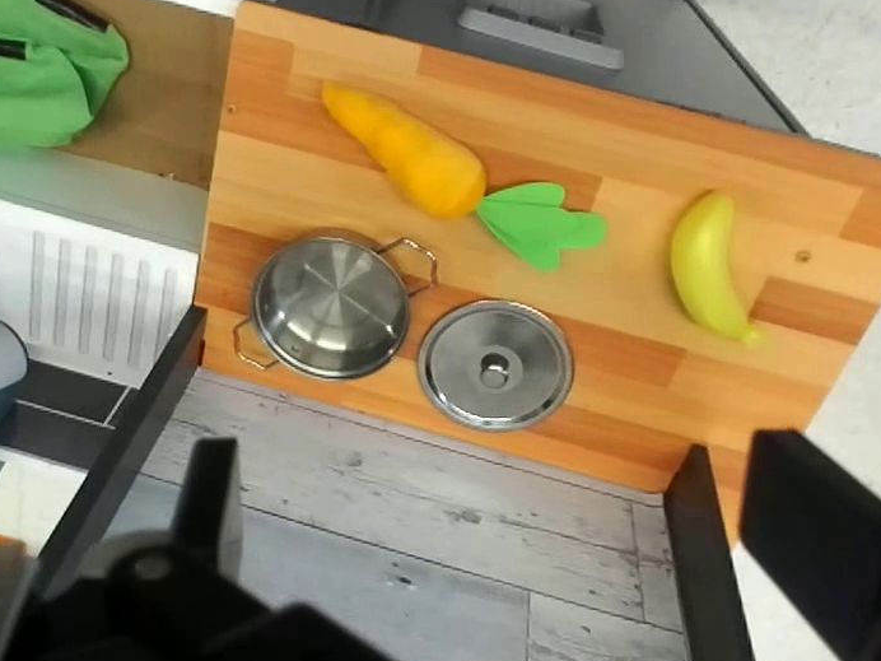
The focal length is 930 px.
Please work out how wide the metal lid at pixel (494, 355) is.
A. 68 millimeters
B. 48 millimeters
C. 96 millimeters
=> C
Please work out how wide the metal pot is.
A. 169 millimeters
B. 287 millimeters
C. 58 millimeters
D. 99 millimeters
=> D
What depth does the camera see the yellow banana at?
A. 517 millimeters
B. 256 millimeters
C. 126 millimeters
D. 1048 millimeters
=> A
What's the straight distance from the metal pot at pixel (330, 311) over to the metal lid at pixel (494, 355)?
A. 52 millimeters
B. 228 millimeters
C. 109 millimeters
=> C
